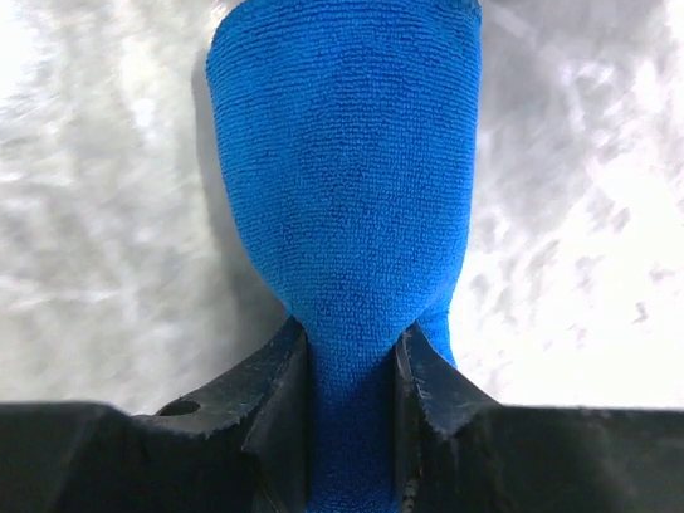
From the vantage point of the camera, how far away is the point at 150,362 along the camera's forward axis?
158 millimetres

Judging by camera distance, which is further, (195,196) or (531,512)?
(195,196)

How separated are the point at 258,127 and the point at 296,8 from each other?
2.6 centimetres

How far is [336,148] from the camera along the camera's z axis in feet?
0.355

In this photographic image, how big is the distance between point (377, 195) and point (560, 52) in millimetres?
122

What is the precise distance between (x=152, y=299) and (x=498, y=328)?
0.132m

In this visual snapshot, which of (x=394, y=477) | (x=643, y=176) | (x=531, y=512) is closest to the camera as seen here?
(x=531, y=512)

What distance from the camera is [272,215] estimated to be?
0.117 m

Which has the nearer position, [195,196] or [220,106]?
[220,106]

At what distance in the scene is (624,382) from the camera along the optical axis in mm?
236

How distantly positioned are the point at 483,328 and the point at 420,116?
0.114m

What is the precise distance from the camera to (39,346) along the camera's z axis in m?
0.146

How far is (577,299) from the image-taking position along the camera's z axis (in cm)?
21.3

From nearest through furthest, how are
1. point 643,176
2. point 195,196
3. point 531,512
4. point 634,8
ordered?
point 531,512
point 195,196
point 634,8
point 643,176

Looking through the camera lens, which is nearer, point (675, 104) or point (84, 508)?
point (84, 508)

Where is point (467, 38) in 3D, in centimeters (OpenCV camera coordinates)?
(3.0, -5.2, 11.6)

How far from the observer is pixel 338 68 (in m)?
0.105

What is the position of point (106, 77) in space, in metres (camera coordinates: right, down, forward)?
(-0.064, -0.048, 0.137)

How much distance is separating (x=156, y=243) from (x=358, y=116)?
3.06 inches

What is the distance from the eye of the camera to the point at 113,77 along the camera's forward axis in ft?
0.450

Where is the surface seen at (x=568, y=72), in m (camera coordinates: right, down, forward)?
(0.088, -0.071, 0.185)

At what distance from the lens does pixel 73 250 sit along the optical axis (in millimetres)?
144

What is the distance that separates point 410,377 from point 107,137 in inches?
4.22
